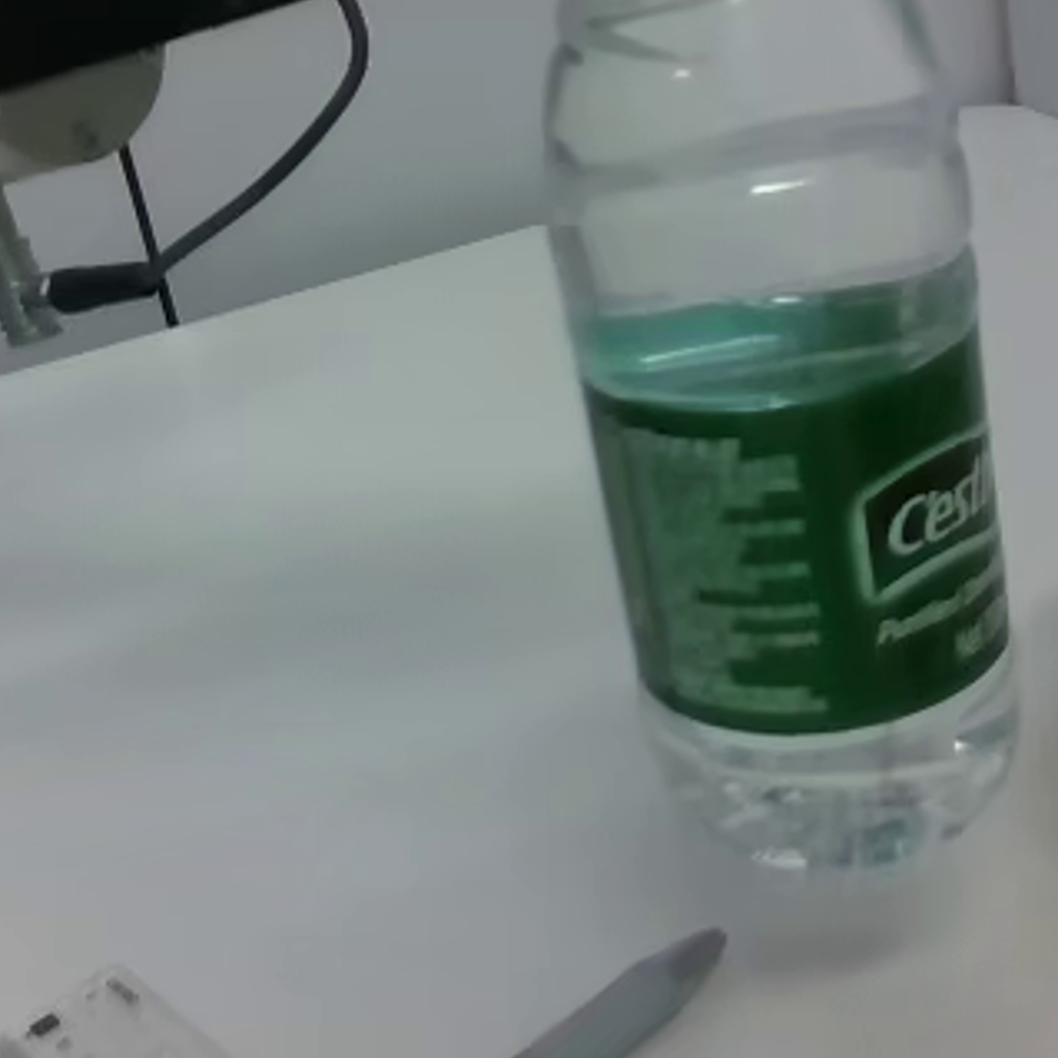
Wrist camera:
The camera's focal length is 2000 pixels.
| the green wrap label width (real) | 5.7cm |
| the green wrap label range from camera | 28.9cm |
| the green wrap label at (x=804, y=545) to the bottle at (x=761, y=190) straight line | 5.2cm |
